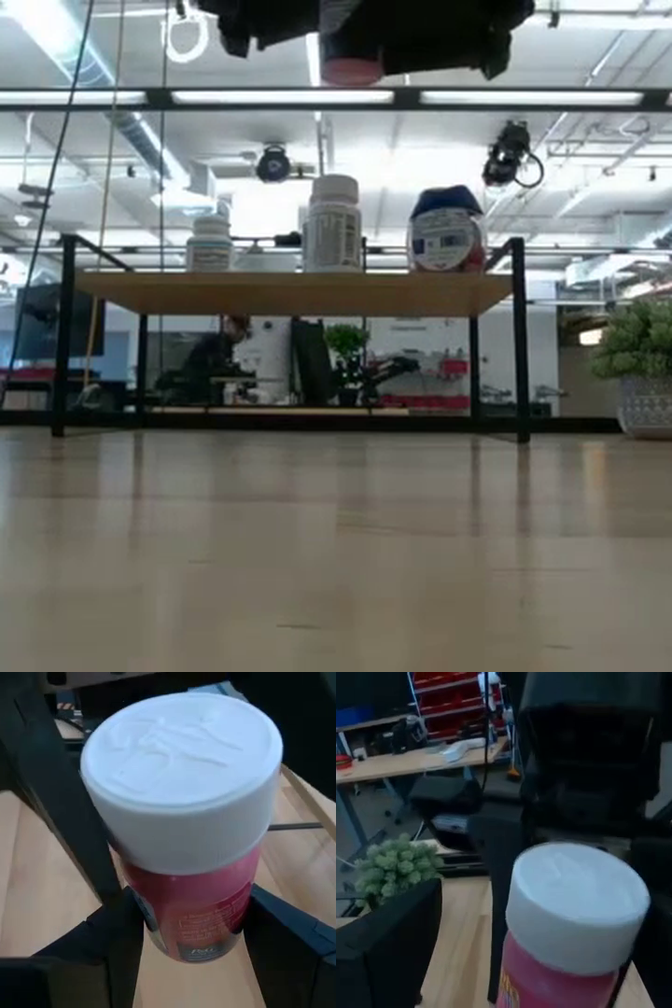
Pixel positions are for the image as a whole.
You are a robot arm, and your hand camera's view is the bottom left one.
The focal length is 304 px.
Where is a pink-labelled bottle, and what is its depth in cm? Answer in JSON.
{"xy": [183, 830], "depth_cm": 4.9}
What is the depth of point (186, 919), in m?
0.072
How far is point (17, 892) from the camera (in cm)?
35.3
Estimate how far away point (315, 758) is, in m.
0.091
